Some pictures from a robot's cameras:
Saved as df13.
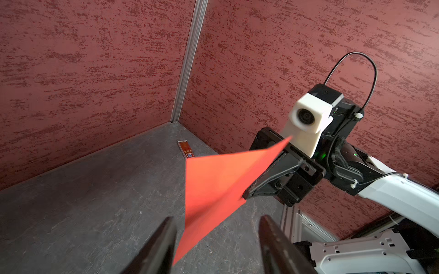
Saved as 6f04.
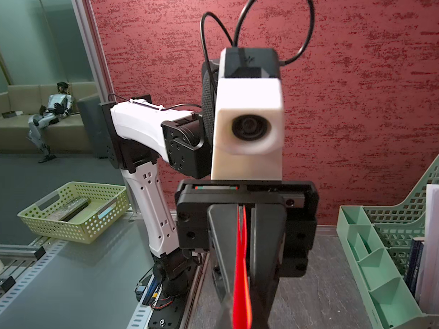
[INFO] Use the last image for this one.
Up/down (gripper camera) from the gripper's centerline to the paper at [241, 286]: up
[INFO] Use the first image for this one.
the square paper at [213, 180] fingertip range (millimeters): 24
